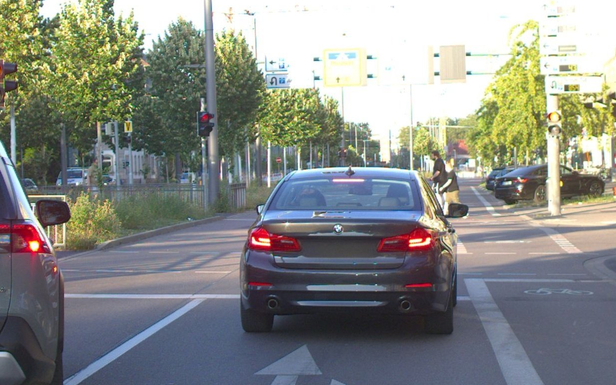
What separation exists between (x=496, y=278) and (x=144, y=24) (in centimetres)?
2424

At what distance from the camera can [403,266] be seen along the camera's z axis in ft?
46.6

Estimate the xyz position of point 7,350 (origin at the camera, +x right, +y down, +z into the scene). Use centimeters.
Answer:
(-144, 75, 818)

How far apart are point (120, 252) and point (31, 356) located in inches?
758

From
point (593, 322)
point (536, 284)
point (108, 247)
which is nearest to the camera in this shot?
point (593, 322)

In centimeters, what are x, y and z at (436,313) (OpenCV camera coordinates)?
(111, 104, 1480)

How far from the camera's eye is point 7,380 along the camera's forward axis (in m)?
8.12

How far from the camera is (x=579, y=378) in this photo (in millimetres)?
11944

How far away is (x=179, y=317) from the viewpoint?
16.5 meters

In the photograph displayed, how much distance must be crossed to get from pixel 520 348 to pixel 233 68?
49.5 m

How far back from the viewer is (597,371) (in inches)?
484

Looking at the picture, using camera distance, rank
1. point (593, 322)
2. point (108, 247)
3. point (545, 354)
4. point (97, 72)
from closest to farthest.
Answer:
point (545, 354)
point (593, 322)
point (108, 247)
point (97, 72)

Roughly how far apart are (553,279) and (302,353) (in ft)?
29.7

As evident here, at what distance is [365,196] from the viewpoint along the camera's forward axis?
14.3 m

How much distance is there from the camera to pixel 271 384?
38.0ft

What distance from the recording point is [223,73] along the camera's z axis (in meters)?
61.2

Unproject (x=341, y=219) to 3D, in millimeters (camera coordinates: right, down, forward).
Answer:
(284, 223, 14205)

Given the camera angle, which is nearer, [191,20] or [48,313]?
[48,313]

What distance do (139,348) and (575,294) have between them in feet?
23.1

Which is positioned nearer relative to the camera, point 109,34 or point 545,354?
point 545,354

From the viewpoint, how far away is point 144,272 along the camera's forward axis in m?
22.7

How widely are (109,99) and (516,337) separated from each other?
30.8 metres
